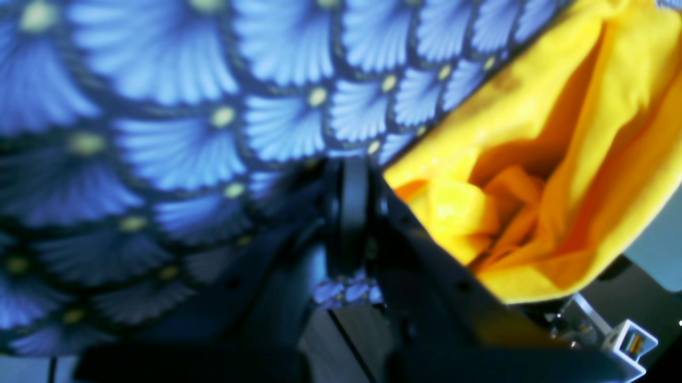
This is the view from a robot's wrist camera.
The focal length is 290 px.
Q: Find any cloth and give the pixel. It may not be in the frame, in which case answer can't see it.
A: (538, 175)
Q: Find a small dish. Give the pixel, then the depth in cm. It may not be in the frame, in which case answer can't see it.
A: can't see it
